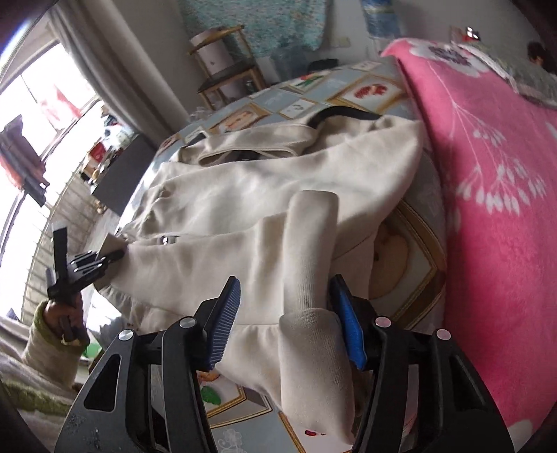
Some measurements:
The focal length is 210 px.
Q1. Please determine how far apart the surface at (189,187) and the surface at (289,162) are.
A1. 7.2 inches.

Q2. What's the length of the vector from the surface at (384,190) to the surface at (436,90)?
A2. 10.9 inches.

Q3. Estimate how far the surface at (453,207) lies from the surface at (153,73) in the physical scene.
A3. 74.4 inches.

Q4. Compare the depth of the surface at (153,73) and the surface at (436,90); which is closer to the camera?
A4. The surface at (436,90).

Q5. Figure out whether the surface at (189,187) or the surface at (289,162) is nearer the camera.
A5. The surface at (289,162).

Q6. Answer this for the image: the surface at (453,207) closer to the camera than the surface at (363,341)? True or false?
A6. False.

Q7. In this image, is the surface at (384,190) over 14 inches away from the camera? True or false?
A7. False.

